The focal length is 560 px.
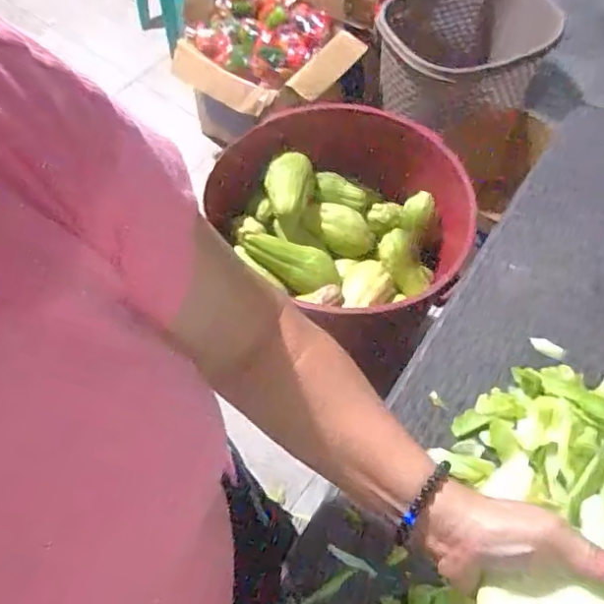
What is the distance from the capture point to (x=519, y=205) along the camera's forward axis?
2.386ft

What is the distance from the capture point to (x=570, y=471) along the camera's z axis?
0.521 m

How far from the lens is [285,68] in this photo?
4.635 ft

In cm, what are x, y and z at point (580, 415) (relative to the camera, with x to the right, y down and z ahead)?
(28.0, 11.4, 54.7)

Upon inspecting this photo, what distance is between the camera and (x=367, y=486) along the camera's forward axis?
0.383 metres

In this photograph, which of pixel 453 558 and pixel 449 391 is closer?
pixel 453 558

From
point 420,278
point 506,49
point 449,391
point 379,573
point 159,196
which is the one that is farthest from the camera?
point 506,49

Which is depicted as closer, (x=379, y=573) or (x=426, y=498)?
(x=426, y=498)

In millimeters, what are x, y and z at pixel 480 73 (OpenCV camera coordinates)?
(463, -591, 1436)

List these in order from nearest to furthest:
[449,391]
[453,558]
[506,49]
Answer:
[453,558] < [449,391] < [506,49]

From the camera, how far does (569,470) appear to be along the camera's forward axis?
52.2 centimetres

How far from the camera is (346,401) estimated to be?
38.9 centimetres

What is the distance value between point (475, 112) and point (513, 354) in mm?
1078

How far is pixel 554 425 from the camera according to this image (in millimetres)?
548

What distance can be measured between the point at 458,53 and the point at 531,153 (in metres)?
0.355

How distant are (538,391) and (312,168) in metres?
0.660

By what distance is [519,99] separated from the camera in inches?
58.50

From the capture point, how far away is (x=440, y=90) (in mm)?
1501

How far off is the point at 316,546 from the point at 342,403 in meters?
0.209

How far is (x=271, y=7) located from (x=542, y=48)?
29.79 inches

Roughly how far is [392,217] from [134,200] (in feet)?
2.986

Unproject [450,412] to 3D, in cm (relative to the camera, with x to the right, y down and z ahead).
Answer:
(15.6, 11.7, 58.3)

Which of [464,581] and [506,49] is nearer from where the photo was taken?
[464,581]
